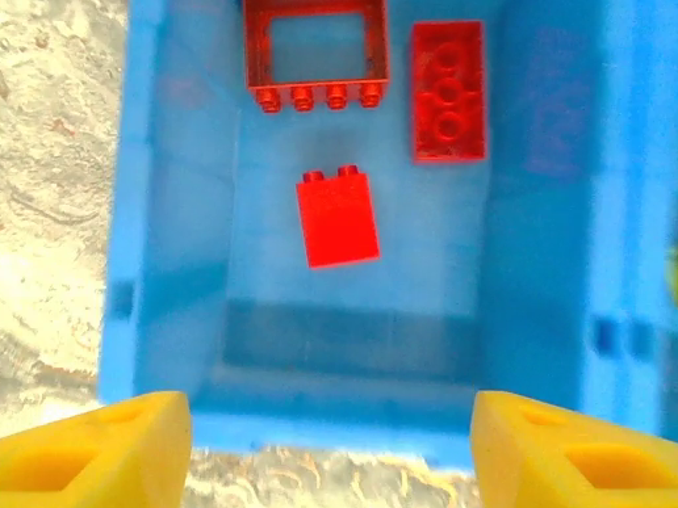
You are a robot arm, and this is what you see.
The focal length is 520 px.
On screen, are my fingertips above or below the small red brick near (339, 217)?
below
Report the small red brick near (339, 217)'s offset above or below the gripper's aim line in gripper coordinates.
down by 22 millimetres
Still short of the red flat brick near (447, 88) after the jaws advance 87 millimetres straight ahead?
yes
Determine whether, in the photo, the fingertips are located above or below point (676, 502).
above
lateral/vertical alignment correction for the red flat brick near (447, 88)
right by 54 millimetres, up by 27 millimetres
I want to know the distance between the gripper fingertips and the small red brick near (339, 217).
about 138 millimetres
